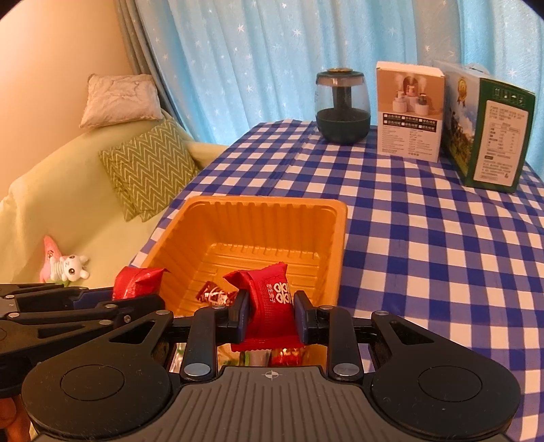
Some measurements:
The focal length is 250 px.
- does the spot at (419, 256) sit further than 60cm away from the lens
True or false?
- false
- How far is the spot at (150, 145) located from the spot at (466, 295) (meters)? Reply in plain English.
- The vector from the spot at (150, 145) to the spot at (466, 295) has a length of 1.225m.
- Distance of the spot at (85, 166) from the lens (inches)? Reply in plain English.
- The distance from the camera to the spot at (85, 166) is 36.5in.
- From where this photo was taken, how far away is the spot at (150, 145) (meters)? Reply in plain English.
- The z-distance from the camera to the spot at (150, 145) is 1.029m.
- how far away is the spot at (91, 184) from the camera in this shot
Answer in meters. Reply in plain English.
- The spot at (91, 184) is at a depth of 0.970m.
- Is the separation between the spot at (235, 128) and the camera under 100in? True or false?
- true
